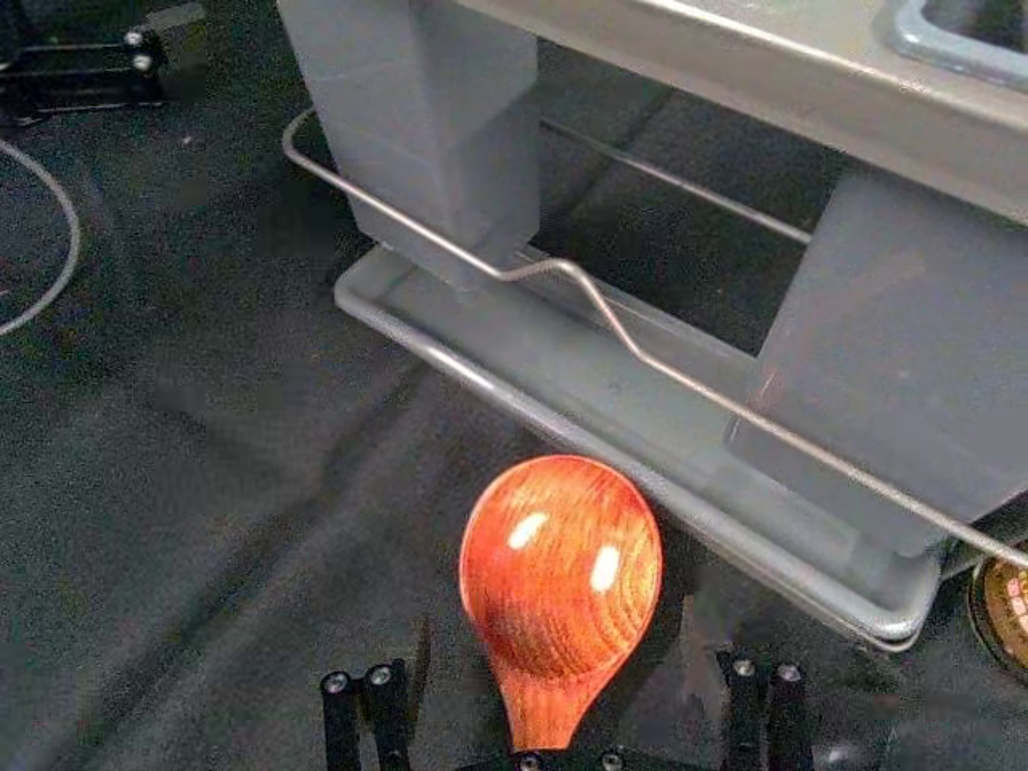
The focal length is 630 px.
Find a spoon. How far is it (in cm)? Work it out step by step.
Pixel: (562, 561)
Opposite edges: (524, 462), (602, 688)
Size in pixels = √((602 − 524)² + (688 − 462)²) = 239 px
Real size ≈ 6.8 cm
Depth = focal length × real size / size in pixels = 630 × 6.8 / 239 = 17.9 cm
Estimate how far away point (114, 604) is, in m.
0.212
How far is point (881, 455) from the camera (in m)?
0.142
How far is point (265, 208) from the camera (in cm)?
30.6
